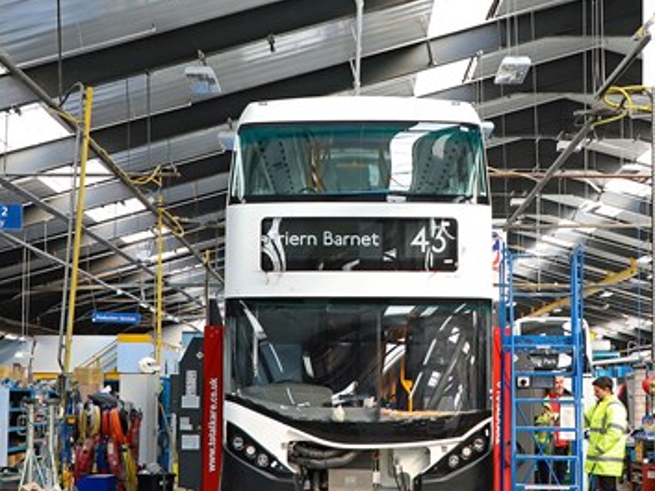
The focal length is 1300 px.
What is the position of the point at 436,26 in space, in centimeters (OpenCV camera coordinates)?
(191, -383, 2257)

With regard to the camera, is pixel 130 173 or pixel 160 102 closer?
pixel 160 102

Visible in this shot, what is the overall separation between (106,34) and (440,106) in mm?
7955

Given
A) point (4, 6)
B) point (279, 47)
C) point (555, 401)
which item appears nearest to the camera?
point (555, 401)

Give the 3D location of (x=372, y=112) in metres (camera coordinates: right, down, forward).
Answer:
(0.43, -1.30, 12.59)

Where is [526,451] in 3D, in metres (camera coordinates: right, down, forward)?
(2.33, 2.41, 15.24)

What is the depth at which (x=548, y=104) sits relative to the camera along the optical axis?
95.2ft

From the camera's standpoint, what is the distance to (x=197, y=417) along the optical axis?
1379 cm

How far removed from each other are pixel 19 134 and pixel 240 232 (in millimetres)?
13143

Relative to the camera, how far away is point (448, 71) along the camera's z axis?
2550 cm

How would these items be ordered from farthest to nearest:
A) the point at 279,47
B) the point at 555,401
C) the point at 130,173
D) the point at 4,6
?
the point at 130,173 > the point at 279,47 > the point at 4,6 > the point at 555,401

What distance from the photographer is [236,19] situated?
63.4 ft

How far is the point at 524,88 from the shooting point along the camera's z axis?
86.2ft

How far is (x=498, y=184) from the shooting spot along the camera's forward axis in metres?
36.1

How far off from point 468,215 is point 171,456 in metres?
7.75

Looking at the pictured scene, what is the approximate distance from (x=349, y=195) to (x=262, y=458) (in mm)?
2558

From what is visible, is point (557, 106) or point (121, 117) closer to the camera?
point (121, 117)

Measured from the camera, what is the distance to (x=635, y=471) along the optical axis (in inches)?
695

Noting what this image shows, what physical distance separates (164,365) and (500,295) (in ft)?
41.6

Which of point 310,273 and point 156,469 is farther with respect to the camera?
point 156,469

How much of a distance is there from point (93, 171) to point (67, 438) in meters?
14.2

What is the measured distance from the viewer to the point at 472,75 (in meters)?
25.8

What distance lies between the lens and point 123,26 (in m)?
19.0
